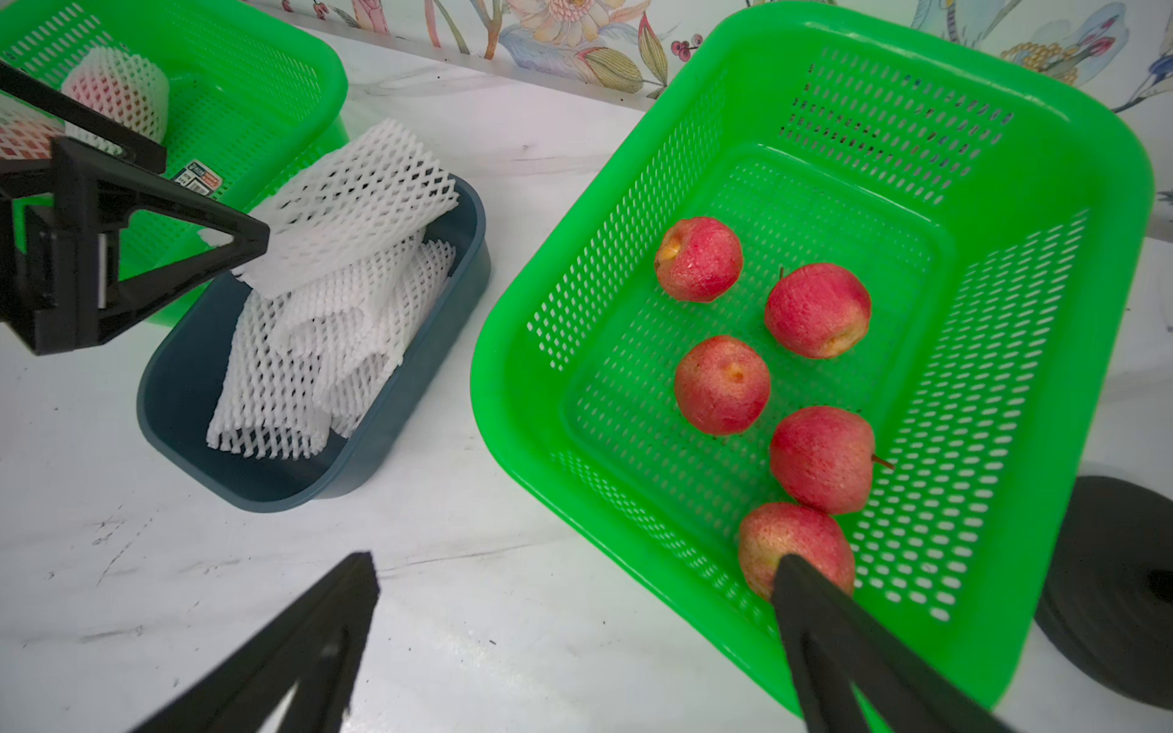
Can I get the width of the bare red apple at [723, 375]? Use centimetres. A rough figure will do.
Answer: I'd estimate 6 centimetres.
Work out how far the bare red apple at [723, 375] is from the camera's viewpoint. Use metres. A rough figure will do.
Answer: The camera is 0.25 metres from the bare red apple at [723, 375].
